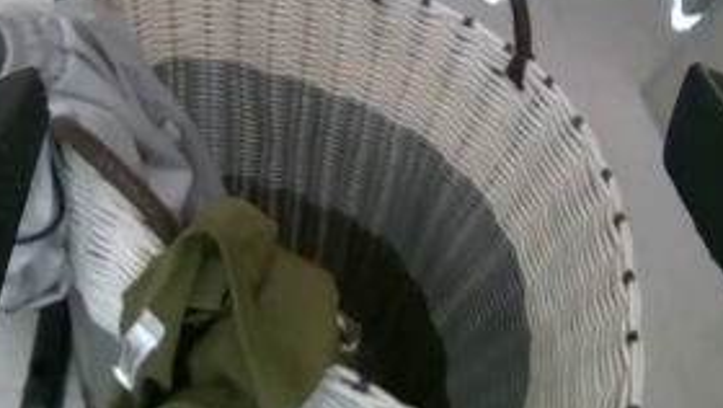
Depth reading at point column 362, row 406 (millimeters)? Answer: It's about 467 millimeters away.
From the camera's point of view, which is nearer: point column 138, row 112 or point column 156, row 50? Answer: That's point column 138, row 112.
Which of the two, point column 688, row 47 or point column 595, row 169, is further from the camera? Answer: The more distant is point column 688, row 47.
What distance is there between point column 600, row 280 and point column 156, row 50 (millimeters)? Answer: Around 439 millimeters, point to point.
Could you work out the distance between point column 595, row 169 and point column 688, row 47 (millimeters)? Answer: Around 878 millimeters, point to point.
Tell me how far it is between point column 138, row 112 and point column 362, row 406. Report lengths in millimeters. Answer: They're about 227 millimeters apart.
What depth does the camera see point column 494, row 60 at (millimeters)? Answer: 649 millimeters from the camera.
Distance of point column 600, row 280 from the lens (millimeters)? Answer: It's roughly 582 millimeters from the lens.
